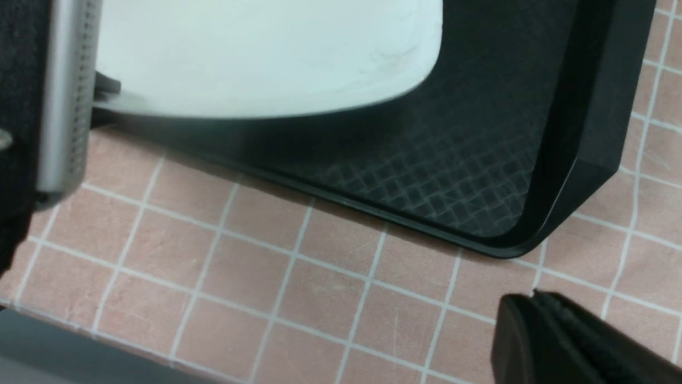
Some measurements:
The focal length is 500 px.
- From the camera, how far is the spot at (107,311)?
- 30.2 cm
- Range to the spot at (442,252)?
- 31.8 cm
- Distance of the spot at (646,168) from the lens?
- 33.5 cm
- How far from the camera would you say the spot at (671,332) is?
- 31.9 cm
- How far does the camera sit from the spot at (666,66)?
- 35.1 cm
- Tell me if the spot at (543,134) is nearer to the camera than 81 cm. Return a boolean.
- true
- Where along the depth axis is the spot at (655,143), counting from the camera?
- 33.9 cm
